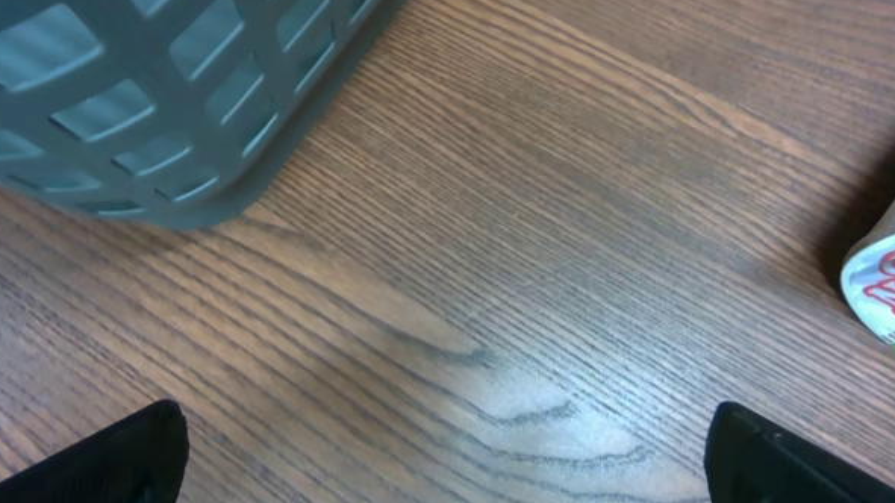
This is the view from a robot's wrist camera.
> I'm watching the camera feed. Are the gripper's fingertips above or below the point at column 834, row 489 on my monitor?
above
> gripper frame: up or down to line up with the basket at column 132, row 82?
up
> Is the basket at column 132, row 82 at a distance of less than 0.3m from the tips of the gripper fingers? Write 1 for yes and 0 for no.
1
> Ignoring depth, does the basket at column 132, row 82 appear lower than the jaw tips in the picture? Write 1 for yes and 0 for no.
0
